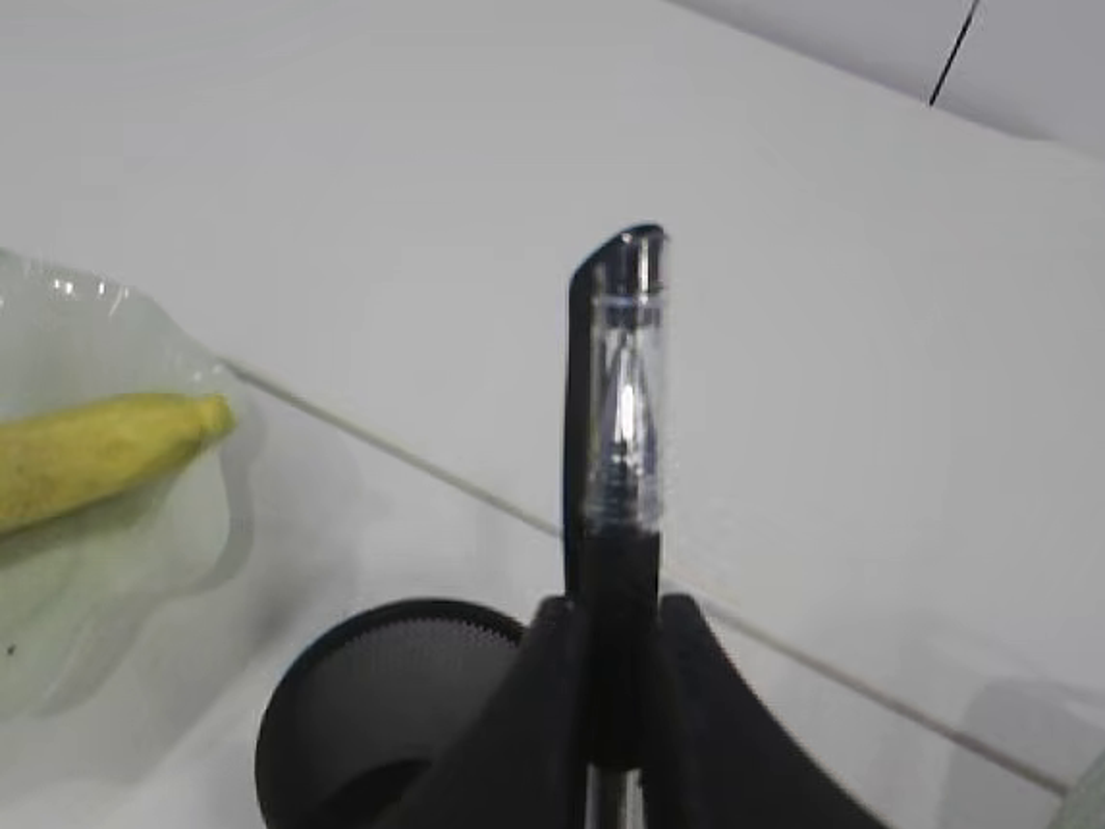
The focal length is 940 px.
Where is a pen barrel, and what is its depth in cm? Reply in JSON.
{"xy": [621, 415], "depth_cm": 10.9}
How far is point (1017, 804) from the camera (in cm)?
37.3
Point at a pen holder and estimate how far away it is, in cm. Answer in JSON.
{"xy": [384, 743], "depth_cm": 30.2}
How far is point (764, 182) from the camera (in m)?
0.673
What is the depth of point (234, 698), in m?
0.345
